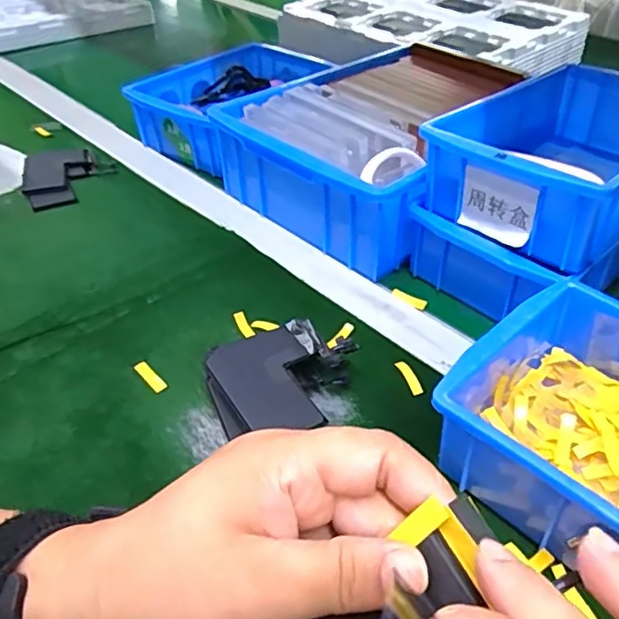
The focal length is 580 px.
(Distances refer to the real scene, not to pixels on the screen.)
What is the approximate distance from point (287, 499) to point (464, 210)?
0.27 meters

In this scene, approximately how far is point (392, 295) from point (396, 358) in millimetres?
67

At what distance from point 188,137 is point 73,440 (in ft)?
1.13

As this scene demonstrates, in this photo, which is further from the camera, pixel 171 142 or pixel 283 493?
pixel 171 142

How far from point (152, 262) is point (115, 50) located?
2.154 ft

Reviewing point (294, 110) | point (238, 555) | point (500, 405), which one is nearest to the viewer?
point (238, 555)

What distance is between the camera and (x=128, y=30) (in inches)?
39.03

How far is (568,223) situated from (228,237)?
0.899ft

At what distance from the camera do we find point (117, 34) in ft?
3.17

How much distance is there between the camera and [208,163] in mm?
614

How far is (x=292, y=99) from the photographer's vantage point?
1.719 feet

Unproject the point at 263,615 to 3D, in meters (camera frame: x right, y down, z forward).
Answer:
(-0.012, 0.082, 0.157)

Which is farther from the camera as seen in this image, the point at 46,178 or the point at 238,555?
the point at 46,178

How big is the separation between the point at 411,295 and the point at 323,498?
283mm

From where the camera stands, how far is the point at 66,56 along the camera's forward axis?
0.94m

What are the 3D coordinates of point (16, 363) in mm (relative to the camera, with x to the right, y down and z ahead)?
(-189, 36, 387)

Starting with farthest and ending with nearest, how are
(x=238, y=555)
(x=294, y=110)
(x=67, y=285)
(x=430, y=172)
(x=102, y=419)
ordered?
(x=294, y=110)
(x=67, y=285)
(x=430, y=172)
(x=102, y=419)
(x=238, y=555)

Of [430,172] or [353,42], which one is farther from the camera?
[353,42]

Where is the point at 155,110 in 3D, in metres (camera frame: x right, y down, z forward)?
(-0.148, -0.193, 0.574)

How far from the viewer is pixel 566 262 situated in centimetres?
34.6

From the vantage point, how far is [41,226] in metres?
0.52

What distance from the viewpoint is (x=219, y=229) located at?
0.51 metres

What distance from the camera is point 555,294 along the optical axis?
0.33 m
